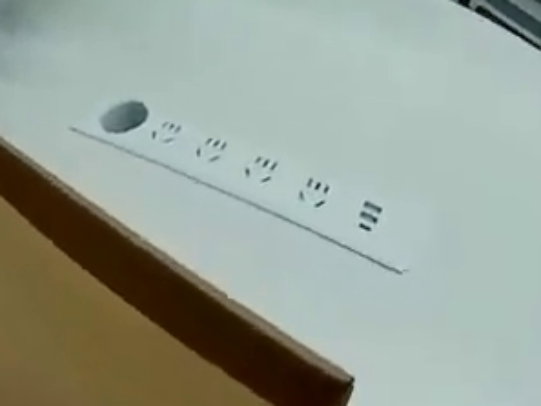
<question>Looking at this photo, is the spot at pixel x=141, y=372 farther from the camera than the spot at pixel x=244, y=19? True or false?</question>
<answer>False</answer>
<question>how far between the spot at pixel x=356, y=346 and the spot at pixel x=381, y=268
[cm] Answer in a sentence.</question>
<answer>The distance of the spot at pixel x=356, y=346 from the spot at pixel x=381, y=268 is about 5.8 cm.</answer>
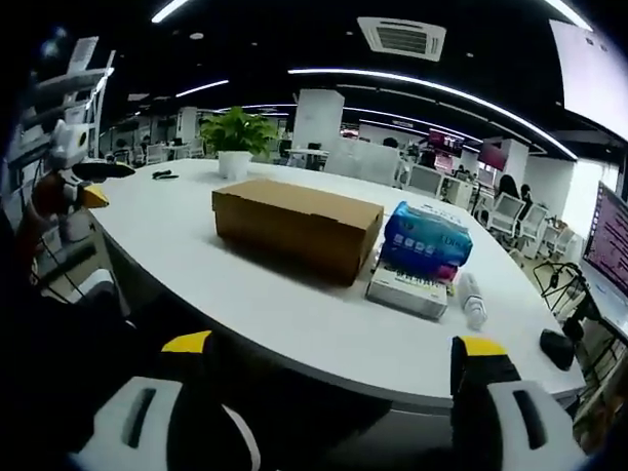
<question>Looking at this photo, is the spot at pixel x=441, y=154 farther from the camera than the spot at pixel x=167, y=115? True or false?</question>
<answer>False</answer>
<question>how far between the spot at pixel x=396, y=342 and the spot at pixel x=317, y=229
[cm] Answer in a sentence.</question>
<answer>The distance of the spot at pixel x=396, y=342 from the spot at pixel x=317, y=229 is about 18.6 cm.</answer>
